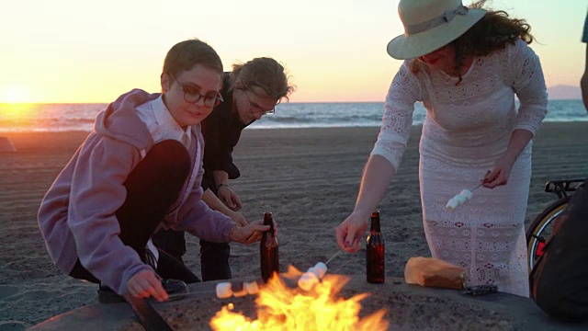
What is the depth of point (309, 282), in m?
2.756
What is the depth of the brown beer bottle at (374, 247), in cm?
292.6
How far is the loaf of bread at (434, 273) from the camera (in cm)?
281.1
